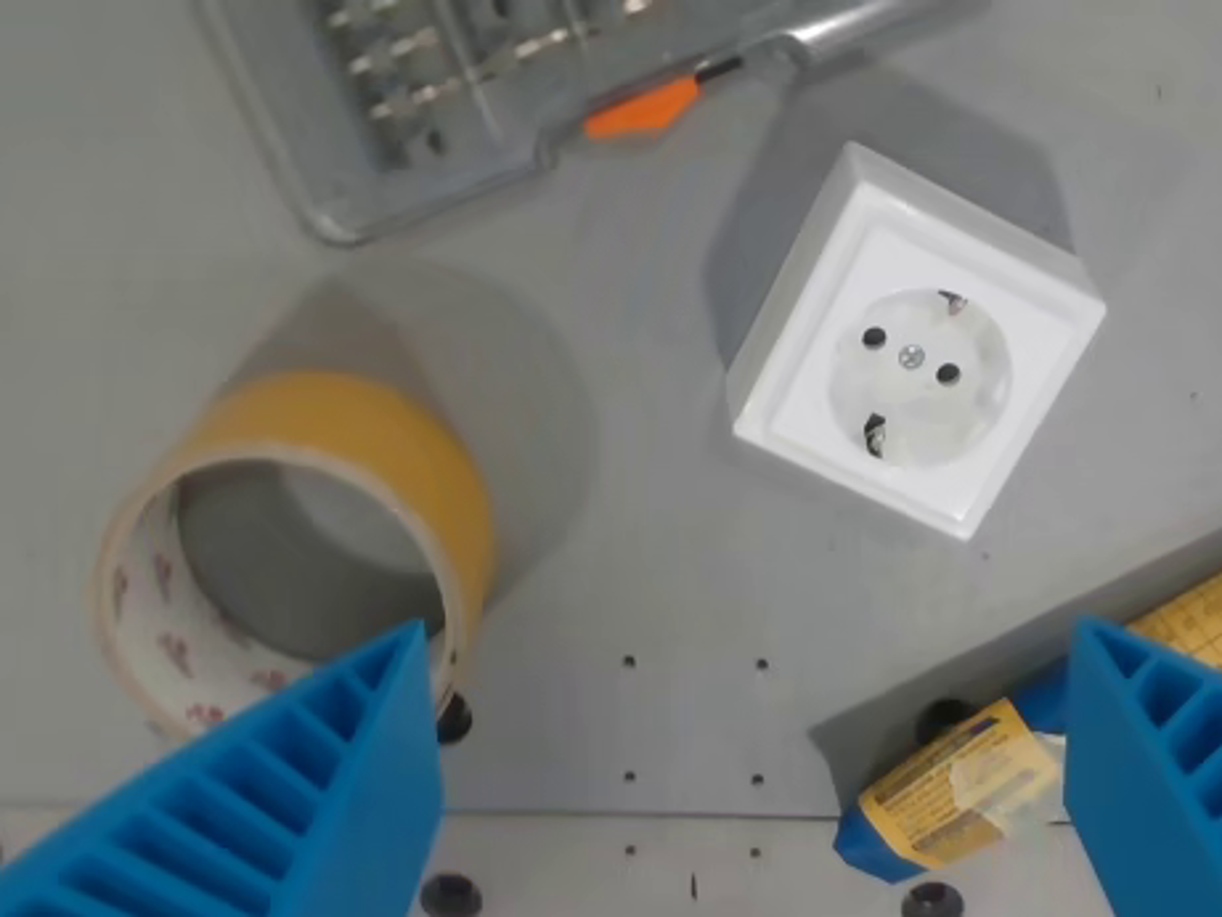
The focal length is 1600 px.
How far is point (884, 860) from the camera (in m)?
0.42
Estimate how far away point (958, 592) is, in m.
0.42
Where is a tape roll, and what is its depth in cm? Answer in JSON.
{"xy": [181, 650], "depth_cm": 39.8}
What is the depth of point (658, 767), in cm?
44.8
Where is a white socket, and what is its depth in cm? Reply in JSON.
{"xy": [923, 329], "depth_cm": 35.8}
